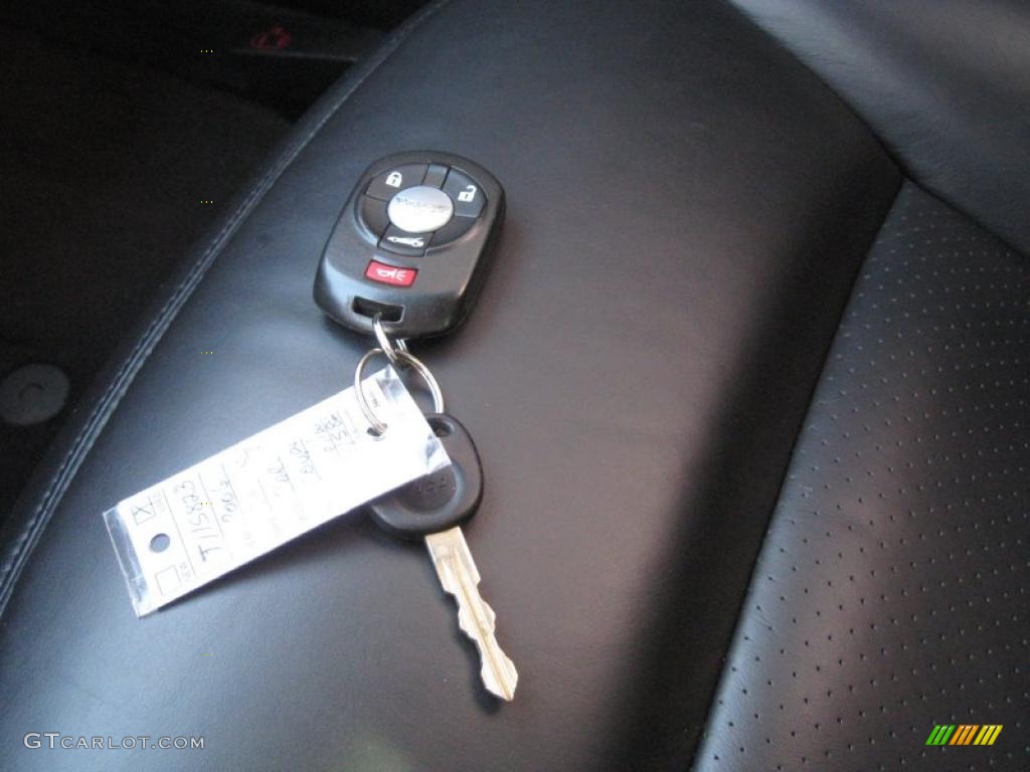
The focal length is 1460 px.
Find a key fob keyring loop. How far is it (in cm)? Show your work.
Position in the image: (404, 362)
Edges: (354, 393), (435, 377)
Span in pixels = √((435 - 354)² + (393 - 377)²) = 83 px
Real span ≈ 2.2 cm
Distance from the camera = focal length × real span / span in pixels = 1460 × 2.2 / 83 = 38.7 cm
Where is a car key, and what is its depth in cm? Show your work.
Position in the image: (447, 541)
Edges: (426, 417), (497, 695)
Span in pixels = √((497 - 426)² + (695 - 417)²) = 287 px
Real span ≈ 7.3 cm
Distance from the camera = focal length × real span / span in pixels = 1460 × 7.3 / 287 = 37.1 cm
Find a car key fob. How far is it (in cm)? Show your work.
Position in the image: (411, 244)
Edges: (345, 325), (477, 166)
Span in pixels = √((477 - 345)² + (325 - 166)²) = 207 px
Real span ≈ 5.7 cm
Distance from the camera = focal length × real span / span in pixels = 1460 × 5.7 / 207 = 40.2 cm
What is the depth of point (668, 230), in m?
0.431
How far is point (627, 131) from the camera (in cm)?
44.7
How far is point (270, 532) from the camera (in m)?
0.370
